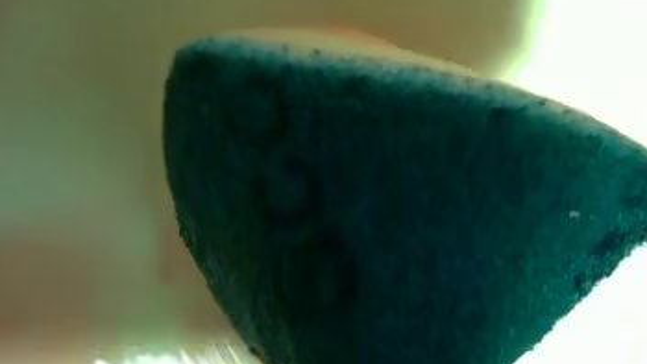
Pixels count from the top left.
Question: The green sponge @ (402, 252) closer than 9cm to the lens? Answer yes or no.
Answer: yes

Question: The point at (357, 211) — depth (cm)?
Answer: about 6.9cm

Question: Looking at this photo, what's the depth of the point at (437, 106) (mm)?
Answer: about 67mm

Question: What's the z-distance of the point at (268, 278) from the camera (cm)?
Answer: about 7.4cm

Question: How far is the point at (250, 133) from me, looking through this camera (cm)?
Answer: about 7.2cm

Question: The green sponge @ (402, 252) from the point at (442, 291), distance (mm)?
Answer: about 7mm

